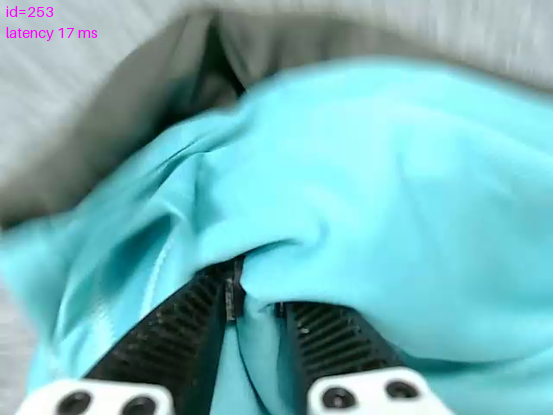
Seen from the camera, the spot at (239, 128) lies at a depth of 15.1 cm.
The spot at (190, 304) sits 10.7 cm from the camera.
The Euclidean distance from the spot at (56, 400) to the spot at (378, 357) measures 6.6 cm.
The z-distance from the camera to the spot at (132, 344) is 9.0 cm.
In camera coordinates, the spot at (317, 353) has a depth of 9.3 cm.
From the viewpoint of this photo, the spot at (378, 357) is 9.0 cm away.
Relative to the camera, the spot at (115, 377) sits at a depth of 8.1 cm.
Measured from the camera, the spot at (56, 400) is 7.1 cm away.
